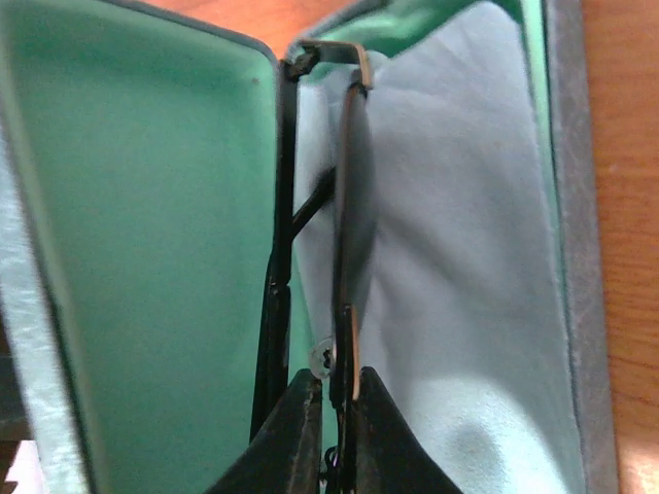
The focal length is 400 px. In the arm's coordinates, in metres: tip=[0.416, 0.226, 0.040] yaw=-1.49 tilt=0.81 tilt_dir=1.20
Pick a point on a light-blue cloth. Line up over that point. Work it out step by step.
Light-blue cloth: pixel (463, 258)
Spot straight below the gripper: (395, 350)
Error right in the image ≈ 0.019 m
Error up in the image ≈ 0.029 m
Image right, in the arm's axes = (cos(yaw), sin(yaw)) = (cos(-1.49), sin(-1.49)) = (0.081, -0.997)
Image up, in the arm's axes = (-sin(yaw), cos(yaw)) = (0.997, 0.081)
Move = error right × image right + error up × image up = 0.019 × (0.081, -0.997) + 0.029 × (0.997, 0.081) = (0.030, -0.017) m
Goal = tip + move = (0.416, 0.226) + (0.030, -0.017) = (0.446, 0.209) m
Distance to move = √(0.030² + (-0.017)²) = 0.034 m
Lined up before the move (within 0.02 m)? 0.034 ≥ 0.02, so no
